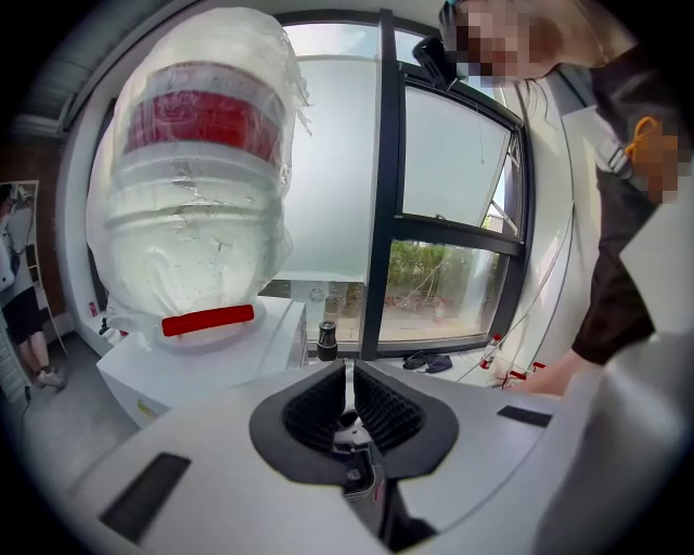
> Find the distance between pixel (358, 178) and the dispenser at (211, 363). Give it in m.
0.743 m
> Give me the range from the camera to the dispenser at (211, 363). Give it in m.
0.144 m
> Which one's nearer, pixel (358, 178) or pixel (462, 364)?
pixel (358, 178)
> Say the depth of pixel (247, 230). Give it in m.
0.155 m
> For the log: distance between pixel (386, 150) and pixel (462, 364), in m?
1.129 m
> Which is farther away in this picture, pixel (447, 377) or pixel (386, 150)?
pixel (447, 377)
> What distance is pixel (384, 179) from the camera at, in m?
0.574 m
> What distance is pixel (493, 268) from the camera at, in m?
0.857 m
